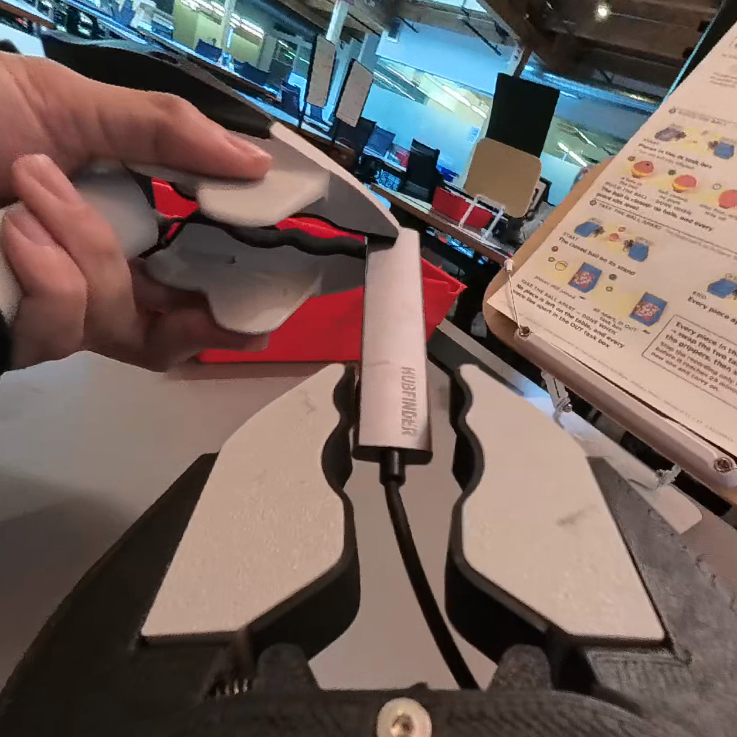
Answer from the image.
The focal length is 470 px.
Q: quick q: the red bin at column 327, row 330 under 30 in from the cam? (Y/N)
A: Y
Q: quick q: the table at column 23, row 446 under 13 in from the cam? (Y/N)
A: Y
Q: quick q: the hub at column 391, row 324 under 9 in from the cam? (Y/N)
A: Y
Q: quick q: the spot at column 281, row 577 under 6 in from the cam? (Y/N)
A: Y
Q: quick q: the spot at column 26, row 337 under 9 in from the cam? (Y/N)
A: Y
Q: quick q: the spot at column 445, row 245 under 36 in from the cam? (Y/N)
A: N
